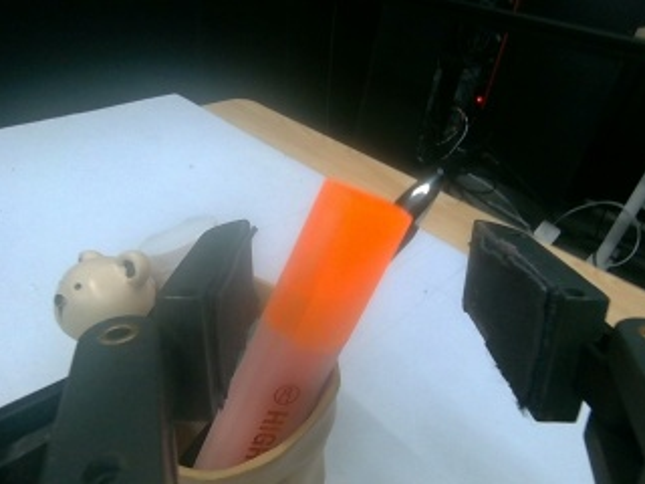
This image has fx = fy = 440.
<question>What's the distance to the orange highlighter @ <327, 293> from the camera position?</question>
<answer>It's 10.7 centimeters away.</answer>
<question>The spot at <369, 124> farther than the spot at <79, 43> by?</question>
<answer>That's about 57.1 centimeters.</answer>
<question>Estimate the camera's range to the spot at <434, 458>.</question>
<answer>It's 19.0 centimeters away.</answer>
